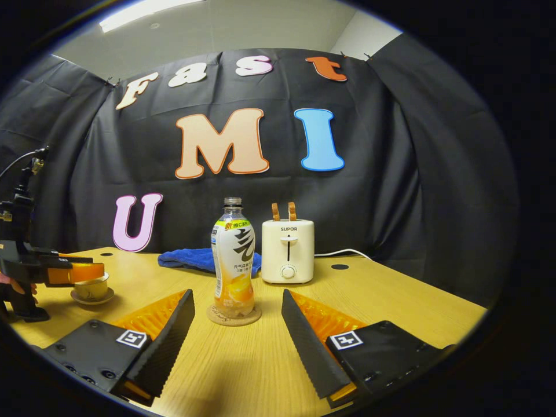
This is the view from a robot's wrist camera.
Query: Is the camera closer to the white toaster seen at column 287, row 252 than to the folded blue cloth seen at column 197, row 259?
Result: Yes
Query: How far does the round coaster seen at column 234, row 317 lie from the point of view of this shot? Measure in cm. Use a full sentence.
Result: Along the camera's viewing axis, the round coaster seen at column 234, row 317 is 24.8 centimeters out.
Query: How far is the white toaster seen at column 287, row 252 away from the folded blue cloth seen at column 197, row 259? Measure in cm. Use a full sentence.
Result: The distance of the white toaster seen at column 287, row 252 from the folded blue cloth seen at column 197, row 259 is about 27.0 centimeters.
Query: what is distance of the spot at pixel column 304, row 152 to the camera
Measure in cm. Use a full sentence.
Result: From the viewpoint of this photo, the spot at pixel column 304, row 152 is 68.7 centimeters away.
